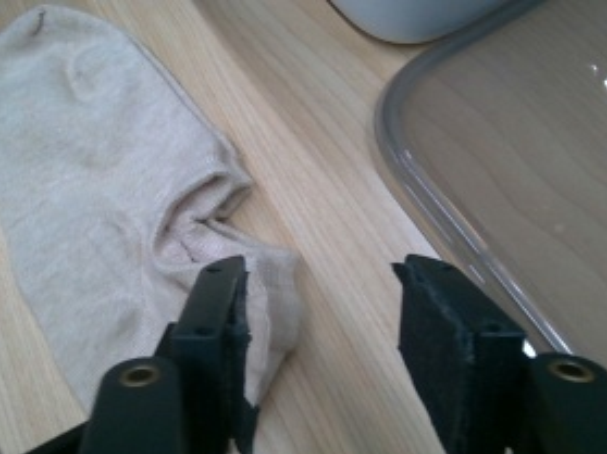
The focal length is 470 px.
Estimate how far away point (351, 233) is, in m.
0.161
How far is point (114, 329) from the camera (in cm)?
15.9
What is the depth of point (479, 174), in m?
0.161
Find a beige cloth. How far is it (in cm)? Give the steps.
Location: (116, 177)
Edges: (16, 270), (236, 160)
Span in pixels = √((236 − 16)² + (270 − 160)²) = 246 px
True span ≈ 8.9 cm
Distance from the camera = focal length × true span / span in pixels = 470 × 8.9 / 246 = 17.0 cm
